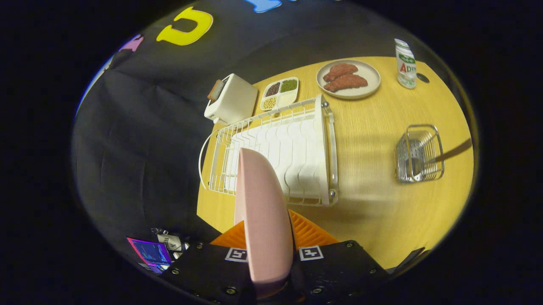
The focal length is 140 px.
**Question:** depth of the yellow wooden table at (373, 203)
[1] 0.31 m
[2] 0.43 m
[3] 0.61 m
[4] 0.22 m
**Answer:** 4

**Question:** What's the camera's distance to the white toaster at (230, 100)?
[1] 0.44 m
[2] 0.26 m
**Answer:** 1

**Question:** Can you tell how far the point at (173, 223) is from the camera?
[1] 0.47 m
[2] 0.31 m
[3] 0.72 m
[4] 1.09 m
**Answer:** 3

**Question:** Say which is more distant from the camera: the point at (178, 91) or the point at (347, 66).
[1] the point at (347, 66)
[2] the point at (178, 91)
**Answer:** 2

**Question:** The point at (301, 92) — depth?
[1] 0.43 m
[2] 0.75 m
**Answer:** 1

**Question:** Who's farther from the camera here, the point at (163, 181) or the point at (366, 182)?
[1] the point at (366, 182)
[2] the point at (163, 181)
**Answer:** 2

